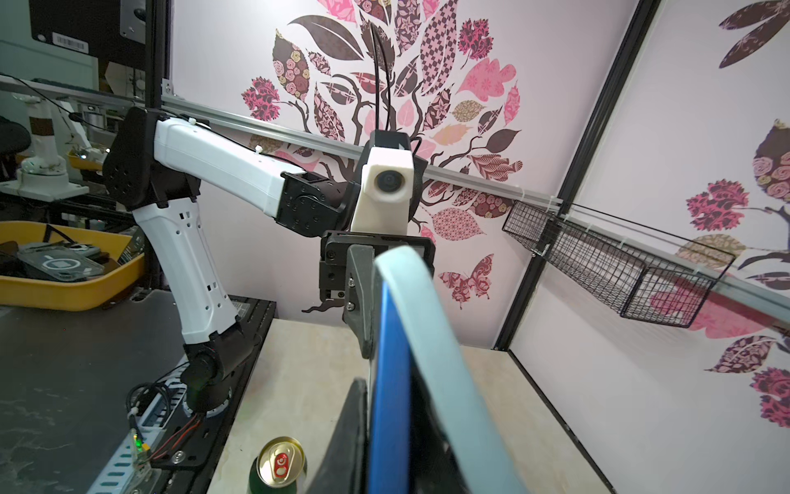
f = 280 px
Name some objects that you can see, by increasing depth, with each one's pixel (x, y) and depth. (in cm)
1. green beverage can: [280, 466]; 32.0 cm
2. black wire basket: [606, 260]; 63.1 cm

